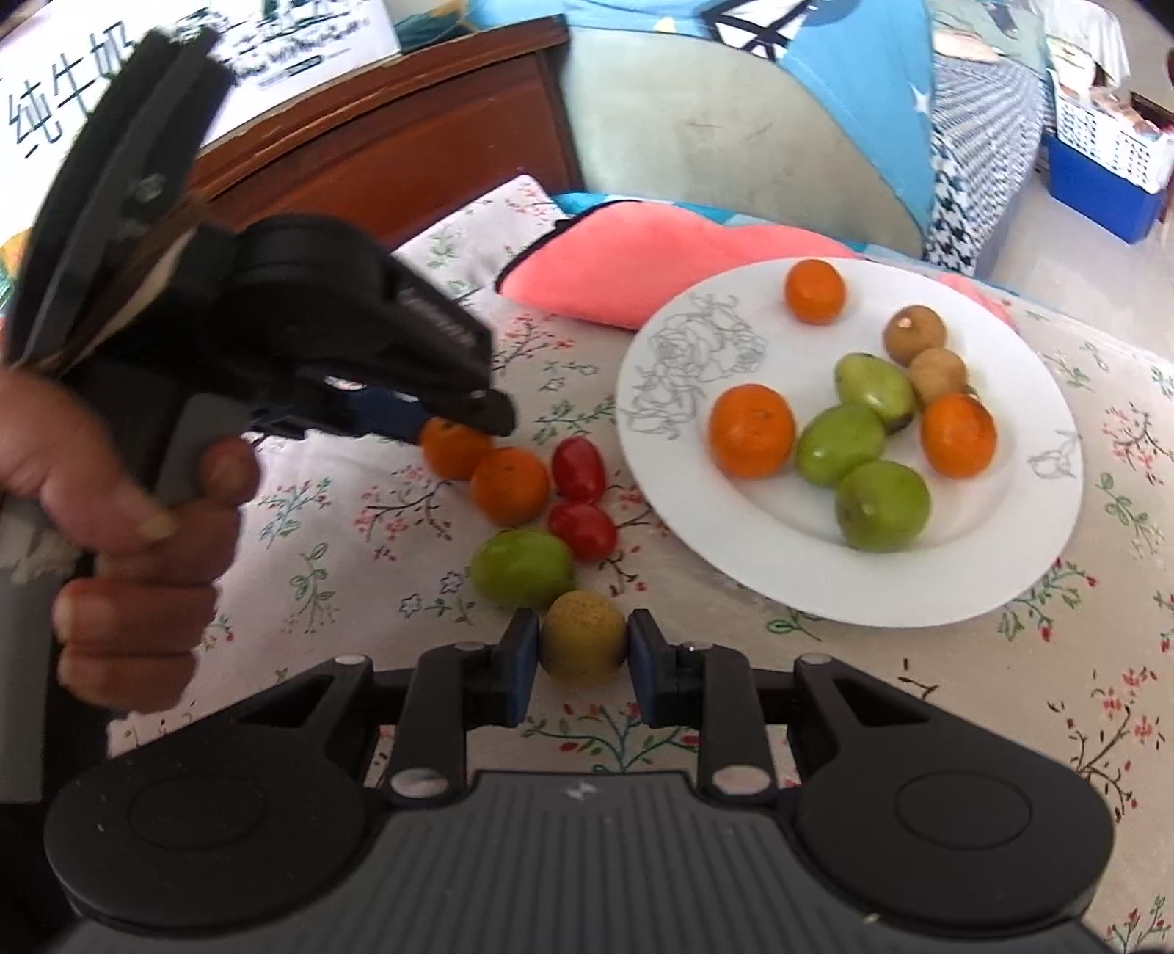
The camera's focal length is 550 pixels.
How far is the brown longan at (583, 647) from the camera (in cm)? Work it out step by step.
Real span ≈ 2.5 cm
Edges: (583, 590), (583, 687)
Span in pixels = 687 - 590 = 97 px
Distance = focal length × real span / span in pixels = 550 × 2.5 / 97 = 14.2 cm
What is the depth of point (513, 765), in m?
0.15
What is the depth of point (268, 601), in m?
0.22
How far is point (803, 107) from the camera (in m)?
0.28
